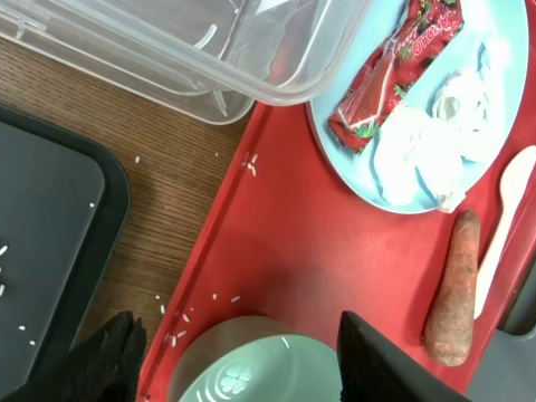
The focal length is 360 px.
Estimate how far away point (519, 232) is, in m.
0.325
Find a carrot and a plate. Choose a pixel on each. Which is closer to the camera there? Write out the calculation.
Carrot: pixel (449, 324), depth ~ 28.5 cm
Plate: pixel (489, 20), depth ~ 25.0 cm
Comparison: 25.0 < 28.5
Closer to the camera: plate
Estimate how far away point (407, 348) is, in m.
0.308
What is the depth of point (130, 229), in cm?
20.5
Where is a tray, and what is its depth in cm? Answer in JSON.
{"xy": [300, 250], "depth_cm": 24.7}
